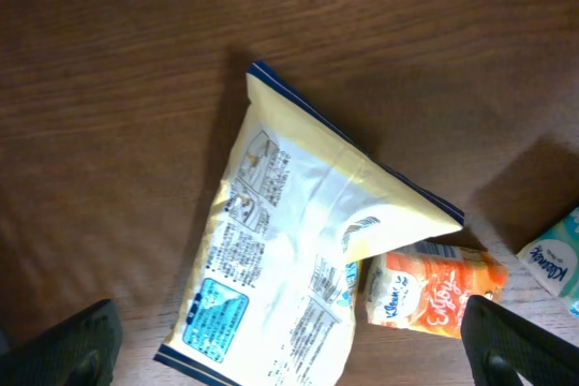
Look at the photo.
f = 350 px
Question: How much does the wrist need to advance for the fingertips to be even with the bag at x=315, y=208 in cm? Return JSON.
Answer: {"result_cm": 7.7}

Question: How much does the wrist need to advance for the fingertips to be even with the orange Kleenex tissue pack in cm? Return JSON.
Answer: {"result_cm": 9.3}

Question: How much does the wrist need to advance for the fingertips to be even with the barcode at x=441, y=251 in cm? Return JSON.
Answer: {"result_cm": 10.5}

